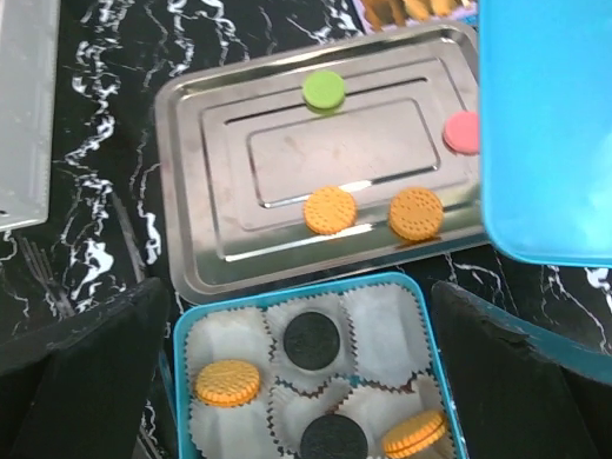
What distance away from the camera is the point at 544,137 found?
19.6cm

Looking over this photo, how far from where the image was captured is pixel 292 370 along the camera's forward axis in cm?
35.0

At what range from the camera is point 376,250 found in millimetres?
405

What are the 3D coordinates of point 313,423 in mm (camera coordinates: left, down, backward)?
(-5, 137, -323)

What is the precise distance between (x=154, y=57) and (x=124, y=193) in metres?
0.177

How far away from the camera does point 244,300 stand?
0.337 meters

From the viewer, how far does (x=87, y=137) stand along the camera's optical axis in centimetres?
48.2

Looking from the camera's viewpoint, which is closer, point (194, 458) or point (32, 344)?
point (32, 344)

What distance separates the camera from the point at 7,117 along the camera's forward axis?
413mm

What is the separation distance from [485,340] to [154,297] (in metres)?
0.091

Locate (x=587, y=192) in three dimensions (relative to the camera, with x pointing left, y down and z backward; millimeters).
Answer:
(-117, -15, -188)

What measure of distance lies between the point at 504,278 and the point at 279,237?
19.8 cm

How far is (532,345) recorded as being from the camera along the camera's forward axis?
0.306ft

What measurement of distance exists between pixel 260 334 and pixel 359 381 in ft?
0.285

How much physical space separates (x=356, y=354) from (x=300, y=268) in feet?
0.315

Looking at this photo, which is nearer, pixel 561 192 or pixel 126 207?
pixel 561 192

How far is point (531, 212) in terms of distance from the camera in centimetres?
19.0

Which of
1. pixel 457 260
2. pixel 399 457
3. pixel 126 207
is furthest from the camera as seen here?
pixel 126 207

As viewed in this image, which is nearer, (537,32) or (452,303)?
(452,303)

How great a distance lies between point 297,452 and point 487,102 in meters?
0.256

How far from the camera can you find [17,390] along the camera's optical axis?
0.070m

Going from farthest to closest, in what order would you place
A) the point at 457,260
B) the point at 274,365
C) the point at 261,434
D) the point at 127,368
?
the point at 457,260 → the point at 274,365 → the point at 261,434 → the point at 127,368

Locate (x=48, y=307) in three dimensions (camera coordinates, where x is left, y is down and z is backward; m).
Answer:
(0.230, 0.070, -0.407)
